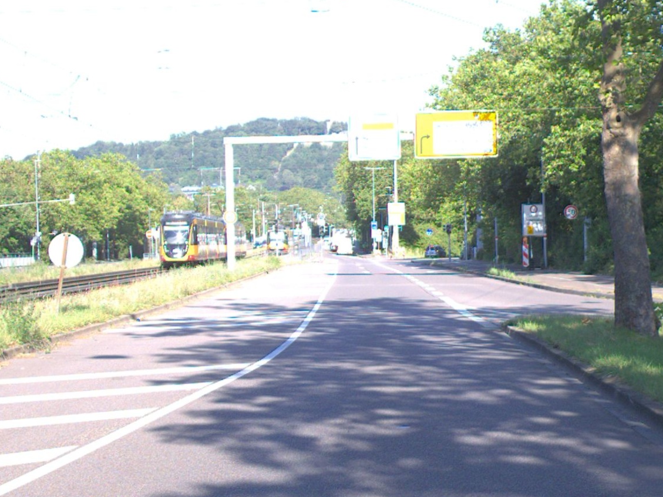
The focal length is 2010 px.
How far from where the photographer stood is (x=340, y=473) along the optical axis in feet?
44.1

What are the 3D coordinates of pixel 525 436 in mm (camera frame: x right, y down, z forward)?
(1560, 1497, 16081)

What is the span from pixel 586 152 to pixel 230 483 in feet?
209

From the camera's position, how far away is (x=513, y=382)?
22303 millimetres

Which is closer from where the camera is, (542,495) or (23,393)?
(542,495)

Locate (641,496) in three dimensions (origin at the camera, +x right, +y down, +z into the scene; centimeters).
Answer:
(191, 152, 1237)

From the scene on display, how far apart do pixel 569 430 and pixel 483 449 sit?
1.60 meters

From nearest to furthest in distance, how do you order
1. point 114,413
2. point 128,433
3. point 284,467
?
point 284,467 → point 128,433 → point 114,413

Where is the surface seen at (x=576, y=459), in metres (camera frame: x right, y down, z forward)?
(1.76, 1.51, 14.38)

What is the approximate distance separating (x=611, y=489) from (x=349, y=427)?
4.59 m

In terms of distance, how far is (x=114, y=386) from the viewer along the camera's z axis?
21607 millimetres

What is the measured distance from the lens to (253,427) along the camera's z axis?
16953 mm

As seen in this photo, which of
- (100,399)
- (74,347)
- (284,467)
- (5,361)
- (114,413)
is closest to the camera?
(284,467)

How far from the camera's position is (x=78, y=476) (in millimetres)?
13259

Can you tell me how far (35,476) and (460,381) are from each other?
975 cm

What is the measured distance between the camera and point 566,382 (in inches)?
873

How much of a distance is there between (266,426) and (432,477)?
397 centimetres

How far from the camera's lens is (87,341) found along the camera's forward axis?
3115cm

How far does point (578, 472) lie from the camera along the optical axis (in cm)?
1355

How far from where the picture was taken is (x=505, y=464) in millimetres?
14238

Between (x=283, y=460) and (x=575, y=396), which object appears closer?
(x=283, y=460)

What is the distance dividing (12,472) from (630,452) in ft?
14.9

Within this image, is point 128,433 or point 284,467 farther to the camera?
point 128,433
